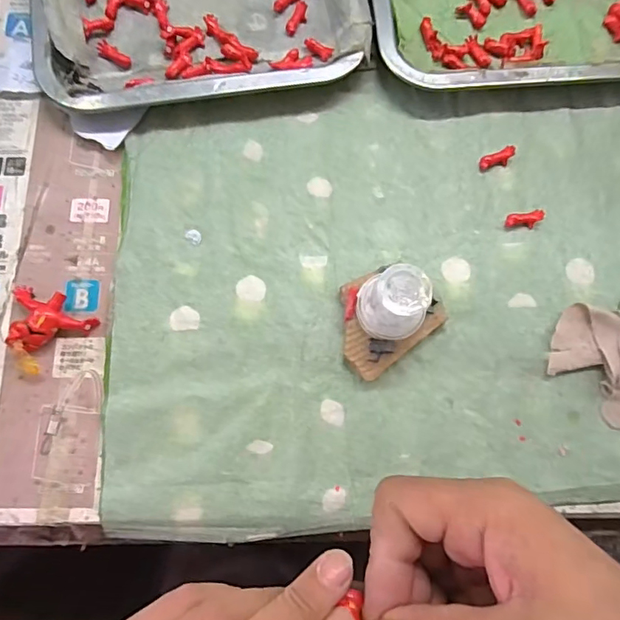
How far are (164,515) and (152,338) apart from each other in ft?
0.321

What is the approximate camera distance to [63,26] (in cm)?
30.8

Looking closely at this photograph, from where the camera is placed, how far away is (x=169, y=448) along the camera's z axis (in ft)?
0.877

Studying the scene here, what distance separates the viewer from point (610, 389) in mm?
276

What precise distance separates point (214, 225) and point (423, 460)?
18.7cm

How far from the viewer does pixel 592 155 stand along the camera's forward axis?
31.5cm

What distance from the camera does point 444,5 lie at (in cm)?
33.7

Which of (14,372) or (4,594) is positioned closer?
(14,372)

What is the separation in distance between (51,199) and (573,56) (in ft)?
1.192

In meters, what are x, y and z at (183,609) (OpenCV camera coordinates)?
(-0.051, 0.121, 0.194)

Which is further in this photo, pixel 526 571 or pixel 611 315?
pixel 611 315

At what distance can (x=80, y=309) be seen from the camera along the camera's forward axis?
0.935 feet

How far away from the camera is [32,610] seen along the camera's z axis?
37.5 cm

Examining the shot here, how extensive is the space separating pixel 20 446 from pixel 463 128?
0.332 m

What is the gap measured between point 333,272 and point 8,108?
24.0 cm

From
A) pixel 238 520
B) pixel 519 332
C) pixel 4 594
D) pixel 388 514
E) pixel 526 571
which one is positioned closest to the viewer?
pixel 526 571

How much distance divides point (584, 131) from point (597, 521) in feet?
0.806

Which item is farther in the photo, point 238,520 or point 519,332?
point 519,332

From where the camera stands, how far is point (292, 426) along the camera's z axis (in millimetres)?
272

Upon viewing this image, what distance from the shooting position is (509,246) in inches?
11.87

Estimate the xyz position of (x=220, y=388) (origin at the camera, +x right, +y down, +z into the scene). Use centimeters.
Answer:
(-5.2, 4.5, 27.6)

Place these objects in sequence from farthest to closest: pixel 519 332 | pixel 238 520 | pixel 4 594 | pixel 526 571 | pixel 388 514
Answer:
pixel 4 594 > pixel 519 332 > pixel 238 520 > pixel 388 514 > pixel 526 571

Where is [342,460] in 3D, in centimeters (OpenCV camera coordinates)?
(1.8, 8.5, 27.0)
